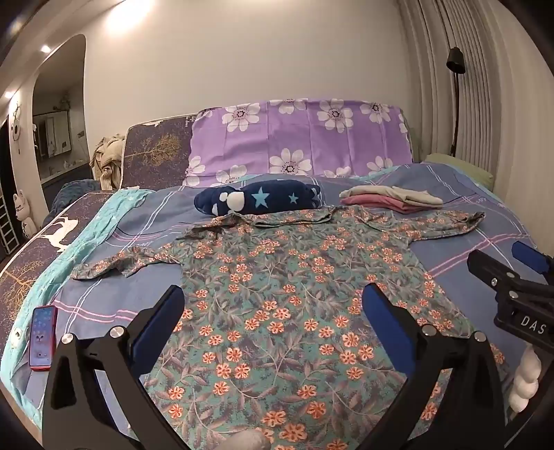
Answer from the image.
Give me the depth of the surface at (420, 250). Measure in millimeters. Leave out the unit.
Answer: 346
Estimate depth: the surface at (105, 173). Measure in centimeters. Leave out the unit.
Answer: 104.6
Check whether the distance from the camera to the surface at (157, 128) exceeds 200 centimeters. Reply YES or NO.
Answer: NO
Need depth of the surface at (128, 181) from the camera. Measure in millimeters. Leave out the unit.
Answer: 1114
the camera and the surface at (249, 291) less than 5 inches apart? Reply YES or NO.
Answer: NO
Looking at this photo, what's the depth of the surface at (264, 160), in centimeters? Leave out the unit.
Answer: 115.6
